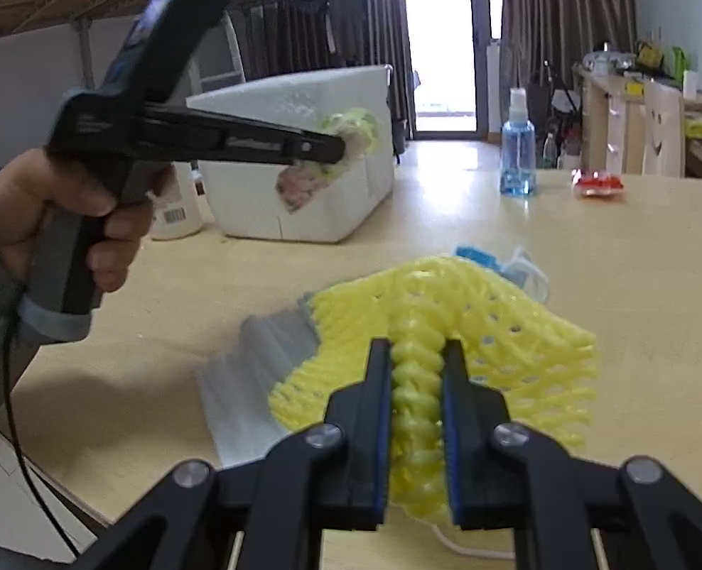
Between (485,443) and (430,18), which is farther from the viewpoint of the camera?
(430,18)

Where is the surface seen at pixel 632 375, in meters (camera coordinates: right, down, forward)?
(0.166, 0.059, 0.219)

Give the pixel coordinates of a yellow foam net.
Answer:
[456, 324]

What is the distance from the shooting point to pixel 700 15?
51.06 inches

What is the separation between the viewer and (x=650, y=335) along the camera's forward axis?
24.3cm

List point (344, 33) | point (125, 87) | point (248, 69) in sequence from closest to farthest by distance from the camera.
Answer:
point (125, 87) → point (344, 33) → point (248, 69)

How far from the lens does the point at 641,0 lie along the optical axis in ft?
7.030

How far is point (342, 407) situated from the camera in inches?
3.59

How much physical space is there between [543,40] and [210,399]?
3602 millimetres

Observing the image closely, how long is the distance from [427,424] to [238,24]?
418.7 centimetres

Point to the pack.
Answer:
(353, 128)

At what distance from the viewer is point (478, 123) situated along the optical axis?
11.592 ft

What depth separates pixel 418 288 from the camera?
0.117 m

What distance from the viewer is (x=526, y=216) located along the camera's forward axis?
0.431 meters

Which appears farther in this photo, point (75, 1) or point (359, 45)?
point (359, 45)

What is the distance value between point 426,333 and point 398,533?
11.4 centimetres

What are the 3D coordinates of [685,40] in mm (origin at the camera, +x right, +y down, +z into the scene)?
(1766, -1298, 1542)

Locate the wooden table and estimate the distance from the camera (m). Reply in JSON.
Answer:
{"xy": [698, 324], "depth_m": 0.238}

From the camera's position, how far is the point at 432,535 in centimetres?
16.6

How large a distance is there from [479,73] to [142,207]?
3.771 m
